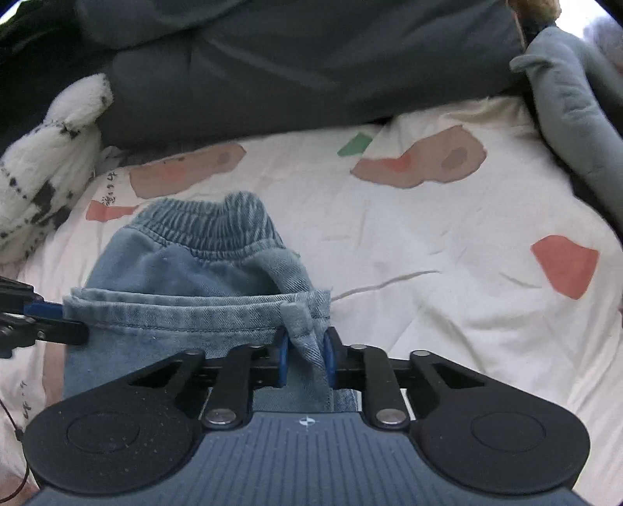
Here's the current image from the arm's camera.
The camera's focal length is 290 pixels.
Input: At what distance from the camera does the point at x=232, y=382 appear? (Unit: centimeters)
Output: 7.0
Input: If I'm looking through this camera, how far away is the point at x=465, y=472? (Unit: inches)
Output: 1.4
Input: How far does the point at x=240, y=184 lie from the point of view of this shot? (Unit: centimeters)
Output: 33.3
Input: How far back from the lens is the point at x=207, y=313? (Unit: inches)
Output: 5.7
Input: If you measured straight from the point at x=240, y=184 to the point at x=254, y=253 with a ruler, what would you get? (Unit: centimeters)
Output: 18.0
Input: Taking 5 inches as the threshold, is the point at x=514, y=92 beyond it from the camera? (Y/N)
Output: Y
